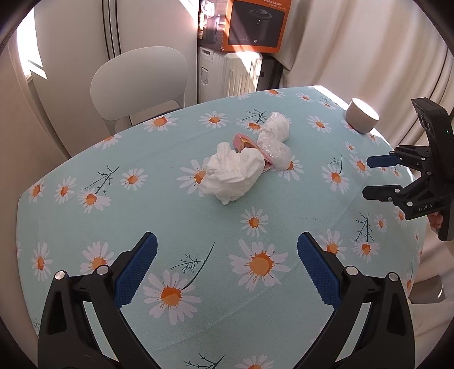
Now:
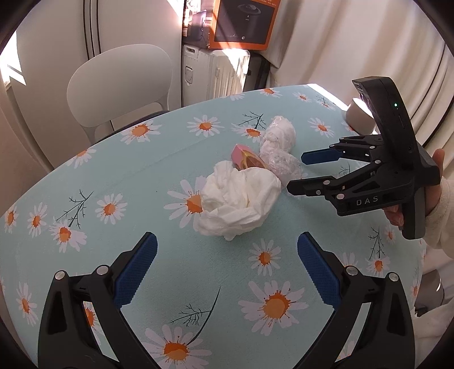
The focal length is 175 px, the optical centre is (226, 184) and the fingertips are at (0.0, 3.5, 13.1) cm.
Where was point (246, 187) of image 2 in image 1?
[239, 162]
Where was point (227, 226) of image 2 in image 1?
[220, 184]
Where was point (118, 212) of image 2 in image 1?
[139, 181]
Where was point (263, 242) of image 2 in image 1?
[253, 209]
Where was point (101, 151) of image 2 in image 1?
[126, 137]
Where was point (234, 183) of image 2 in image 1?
[230, 158]
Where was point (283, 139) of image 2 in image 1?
[276, 130]
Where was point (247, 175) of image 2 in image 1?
[241, 153]
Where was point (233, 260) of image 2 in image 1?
[227, 221]
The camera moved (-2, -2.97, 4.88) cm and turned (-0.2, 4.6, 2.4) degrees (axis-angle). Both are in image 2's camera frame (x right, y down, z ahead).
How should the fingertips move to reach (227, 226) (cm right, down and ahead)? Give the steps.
Match in image 1: (220, 184)
Lens distortion: small
With the camera's turn undone = (220, 184) rotated by (0.2, -4.6, -2.4) degrees = (206, 184)
Parallax in y = 184 − 226 = -42 px
Pixels from centre = 184 − 184 = 0 px
Depth = (focal length × move down − pixels from centre × move ahead) ÷ parallax = (175 × (-2.97) − 0 × 4.88) ÷ (-42) = (-519.75 − 0) ÷ (-42) = -519.75 ÷ (-42) = 12.4 cm
Right of the camera = (x − centre x) × depth ÷ focal length = (227 − 226) × 12.4 ÷ 175 = 0.1 cm
Down from the camera = (y − centre y) × depth ÷ focal length = (226 − 184) × 12.4 ÷ 175 = 3.0 cm
Offset = (right, down, depth) − fingertips = (0.1, 3.0, 12.4) − (0.0, 3.5, 13.1) = (0.1, -0.5, -0.7) cm
Between the fingers? yes
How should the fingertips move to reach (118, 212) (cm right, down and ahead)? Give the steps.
Match in image 1: (139, 181)
Lens distortion: too large to triangulate
Estimated depth ≈ 16.5 cm
Right of the camera ≈ -12.0 cm
Down from the camera ≈ 3.0 cm
Offset = (right, down, depth) − fingertips = (-12.0, 3.0, 16.5) − (0.0, 3.5, 13.1) = (-12.0, -0.5, 3.4) cm
Between the fingers? no
